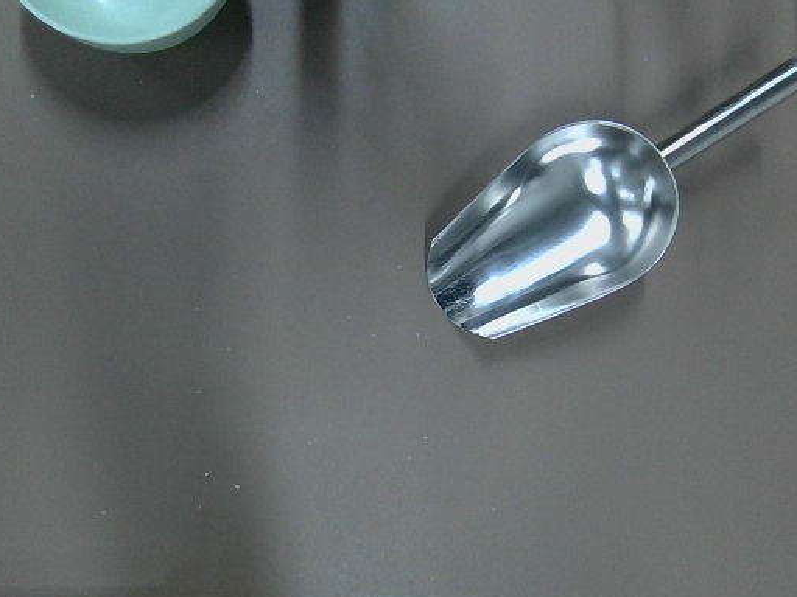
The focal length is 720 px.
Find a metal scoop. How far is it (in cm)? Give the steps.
Pixel: (576, 218)
Endpoints: (590, 121), (659, 259)
Span in the image = √((659 − 590)² + (259 − 121)²) = 154 px
Physical span ≈ 8.8 cm
Distance = focal length × physical span / span in the image = 720 × 8.8 / 154 = 41.1 cm
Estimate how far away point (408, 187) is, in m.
0.44
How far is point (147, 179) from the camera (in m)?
0.43
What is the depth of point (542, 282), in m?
0.42
